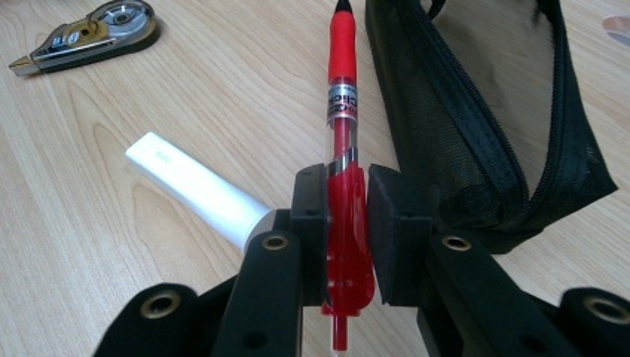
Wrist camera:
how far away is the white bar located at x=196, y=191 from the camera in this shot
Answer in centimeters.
about 16.1cm
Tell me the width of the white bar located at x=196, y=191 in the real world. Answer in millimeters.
about 22mm
